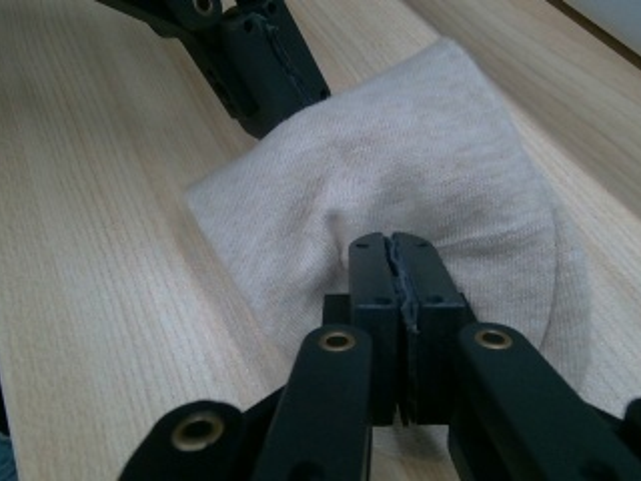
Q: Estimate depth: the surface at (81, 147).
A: The camera is 15.8 centimetres from the surface at (81, 147).
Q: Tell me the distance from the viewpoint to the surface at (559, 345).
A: Somewhere near 9.3 centimetres.
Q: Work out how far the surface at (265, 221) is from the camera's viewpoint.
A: Looks like 9.6 centimetres.
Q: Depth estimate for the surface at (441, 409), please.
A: Roughly 6.8 centimetres.
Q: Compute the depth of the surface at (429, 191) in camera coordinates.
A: Maybe 8.8 centimetres.
